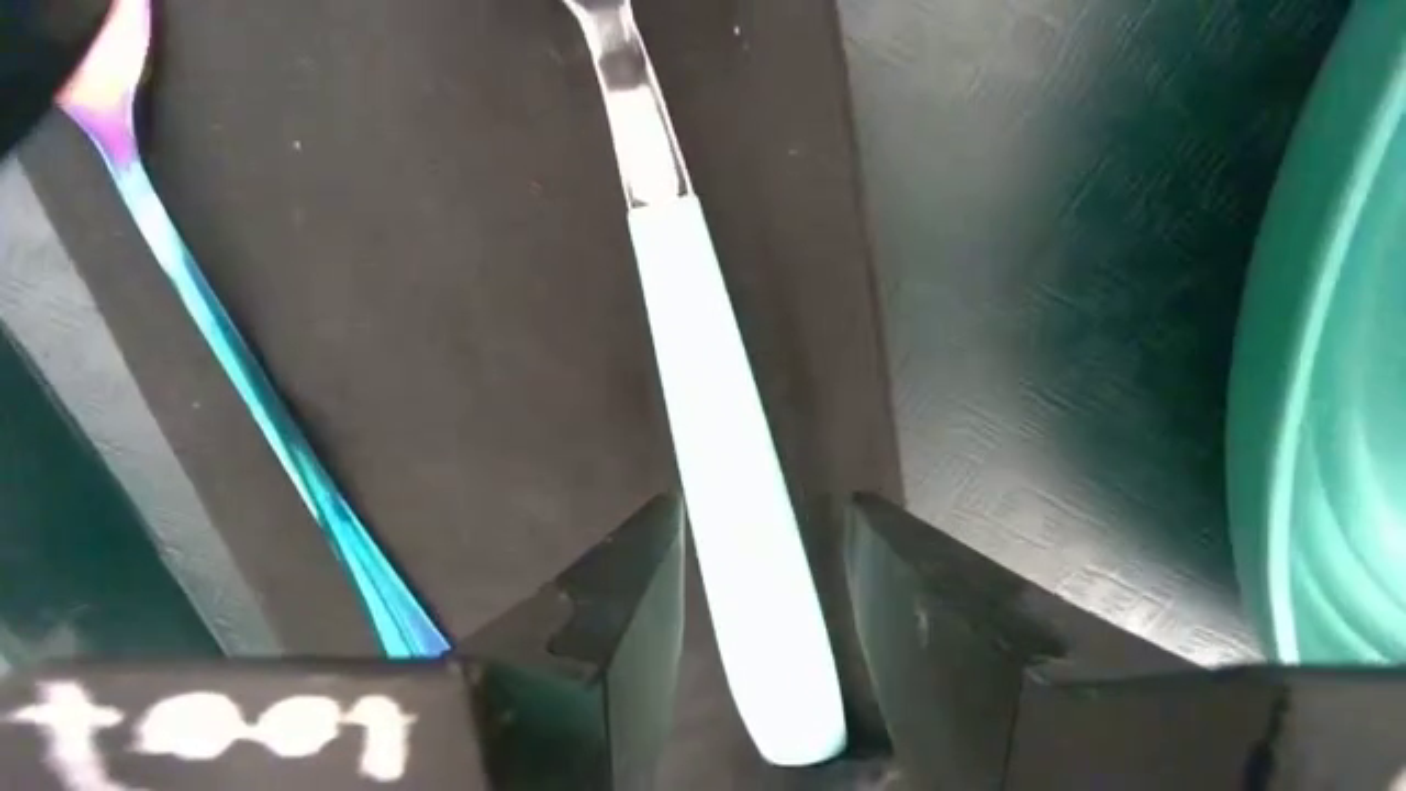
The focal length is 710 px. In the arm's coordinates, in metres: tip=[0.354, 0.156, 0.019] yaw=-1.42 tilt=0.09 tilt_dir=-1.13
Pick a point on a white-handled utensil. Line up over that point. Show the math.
White-handled utensil: at (715, 442)
Spot straight below the gripper: (761, 491)
Offset right in the picture ≈ -0.008 m
Offset up in the picture ≈ 0.009 m
Picture right, in the arm's axes = (cos(yaw), sin(yaw)) = (cos(-1.42), sin(-1.42)) = (0.150, -0.989)
Picture up, in the arm's axes = (-sin(yaw), cos(yaw)) = (0.989, 0.150)
Move = offset right × picture right + offset up × picture up = -0.008 × (0.150, -0.989) + 0.009 × (0.989, 0.150) = (0.008, 0.009) m
New position = tip + move = (0.354, 0.156) + (0.008, 0.009) = (0.362, 0.165) m
Length of the move = √(0.008² + 0.009²) = 0.012 m
Lined up already (within 0.02 m)? 0.012 < 0.02, so yes
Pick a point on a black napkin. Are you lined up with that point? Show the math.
Black napkin: at (442, 330)
Spot straight below the gripper: (761, 491)
Offset right in the picture ≈ -0.053 m
Offset up in the picture ≈ 0.027 m
Picture right, in the arm's axes = (cos(yaw), sin(yaw)) = (cos(-1.42), sin(-1.42)) = (0.150, -0.989)
Picture up, in the arm's axes = (-sin(yaw), cos(yaw)) = (0.989, 0.150)
Move = offset right × picture right + offset up × picture up = -0.053 × (0.150, -0.989) + 0.027 × (0.989, 0.150) = (0.019, 0.056) m
New position = tip + move = (0.354, 0.156) + (0.019, 0.056) = (0.373, 0.212) m
Length of the move = √(0.019² + 0.056²) = 0.059 m
Lined up (within 0.02 m)? 0.059 ≥ 0.02, so no
